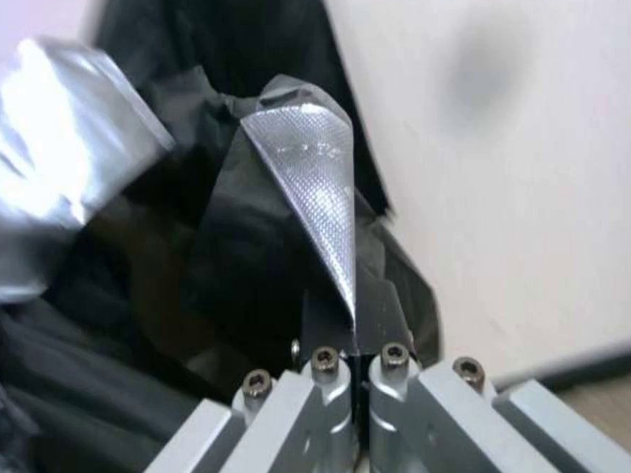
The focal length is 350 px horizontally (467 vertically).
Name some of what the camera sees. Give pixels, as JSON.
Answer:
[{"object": "film", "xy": [310, 187]}]

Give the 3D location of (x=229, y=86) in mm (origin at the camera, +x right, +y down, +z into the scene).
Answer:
(-94, -122, 381)

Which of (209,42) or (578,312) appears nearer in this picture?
(209,42)

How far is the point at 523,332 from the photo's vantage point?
22.27 inches

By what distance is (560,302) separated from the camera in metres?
0.533

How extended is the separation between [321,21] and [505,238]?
350 mm

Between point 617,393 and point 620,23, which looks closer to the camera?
point 620,23

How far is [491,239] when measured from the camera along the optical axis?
19.76 inches

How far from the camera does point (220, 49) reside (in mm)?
373

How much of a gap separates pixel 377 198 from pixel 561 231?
28.5 centimetres

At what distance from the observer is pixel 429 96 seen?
1.401 ft

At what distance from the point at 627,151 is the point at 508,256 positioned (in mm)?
166

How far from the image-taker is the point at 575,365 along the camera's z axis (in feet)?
1.907

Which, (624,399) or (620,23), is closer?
(620,23)

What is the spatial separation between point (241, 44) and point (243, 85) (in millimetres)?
31

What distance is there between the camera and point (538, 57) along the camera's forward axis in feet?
1.298

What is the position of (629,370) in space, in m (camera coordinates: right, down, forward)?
(0.505, 0.162, 0.553)

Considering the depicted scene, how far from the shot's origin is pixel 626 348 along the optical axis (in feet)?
1.826
